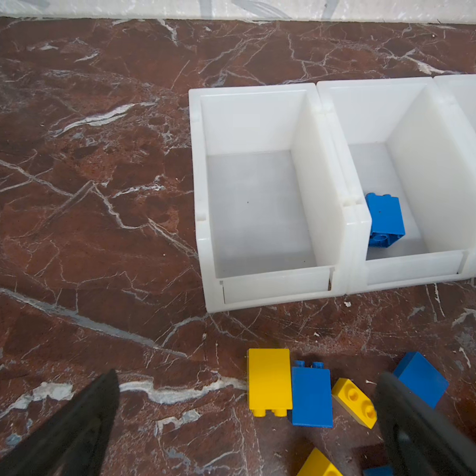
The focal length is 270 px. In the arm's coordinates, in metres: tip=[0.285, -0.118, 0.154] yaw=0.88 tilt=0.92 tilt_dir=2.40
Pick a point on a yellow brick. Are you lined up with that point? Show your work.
Yellow brick: at (268, 364)
Where the gripper would land if lowered vertically: (232, 379)
Error right in the picture ≈ 0.027 m
Error up in the picture ≈ 0.010 m
Picture right, in the arm's axes = (cos(yaw), sin(yaw)) = (cos(0.88), sin(0.88)) = (0.637, 0.771)
Picture up, in the arm's axes = (-sin(yaw), cos(yaw)) = (-0.771, 0.637)
Move = error right · picture right + error up · picture up = 0.027 · (0.637, 0.771) + 0.010 · (-0.771, 0.637) = (0.009, 0.027) m
New position = tip + move = (0.285, -0.118) + (0.009, 0.027) = (0.294, -0.091) m
Distance to move = √(0.009² + 0.027²) = 0.028 m
Lined up (within 0.02 m)? 0.028 ≥ 0.02, so no
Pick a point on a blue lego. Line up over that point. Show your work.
Blue lego: at (417, 372)
Where the gripper would land if lowered vertically: (232, 379)
Error right in the picture ≈ 0.152 m
Error up in the picture ≈ 0.004 m
Picture right, in the arm's axes = (cos(yaw), sin(yaw)) = (cos(0.88), sin(0.88)) = (0.637, 0.771)
Picture up, in the arm's axes = (-sin(yaw), cos(yaw)) = (-0.771, 0.637)
Move = error right · picture right + error up · picture up = 0.152 · (0.637, 0.771) + 0.004 · (-0.771, 0.637) = (0.094, 0.120) m
New position = tip + move = (0.285, -0.118) + (0.094, 0.120) = (0.379, 0.002) m
Distance to move = √(0.094² + 0.120²) = 0.152 m
Lined up to begin with (within 0.02 m)? 0.152 ≥ 0.02, so no
